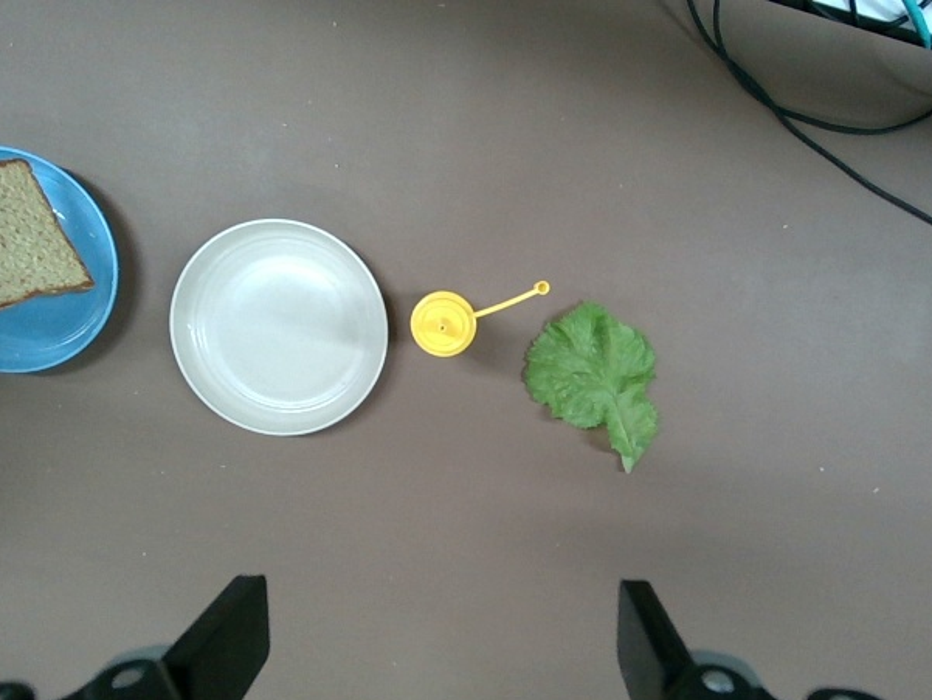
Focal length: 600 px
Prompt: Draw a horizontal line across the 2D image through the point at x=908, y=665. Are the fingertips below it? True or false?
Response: False

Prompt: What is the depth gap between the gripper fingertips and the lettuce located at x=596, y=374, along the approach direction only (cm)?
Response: 41.8 cm

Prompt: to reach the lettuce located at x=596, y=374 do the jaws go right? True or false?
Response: True

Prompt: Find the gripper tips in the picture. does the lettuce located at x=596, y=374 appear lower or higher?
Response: Higher

